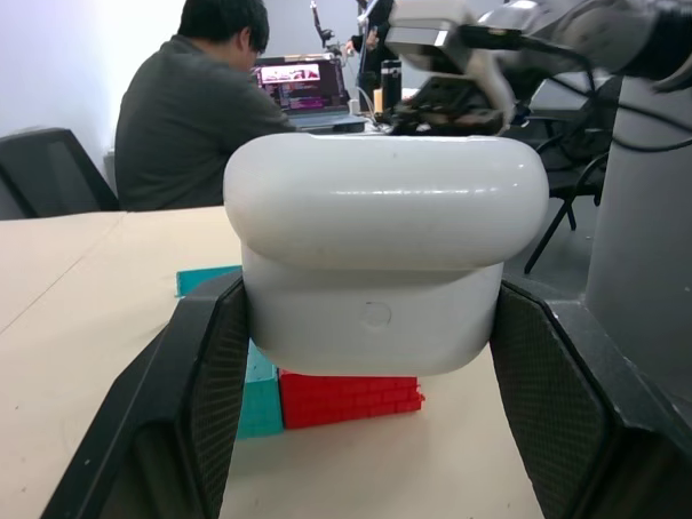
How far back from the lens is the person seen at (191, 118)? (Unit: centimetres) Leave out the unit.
90.2
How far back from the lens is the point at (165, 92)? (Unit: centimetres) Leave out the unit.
89.8
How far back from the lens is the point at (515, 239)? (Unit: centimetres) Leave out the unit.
7.5
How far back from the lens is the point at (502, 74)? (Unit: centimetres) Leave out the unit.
32.4
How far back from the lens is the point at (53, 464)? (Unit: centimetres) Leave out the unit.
22.1
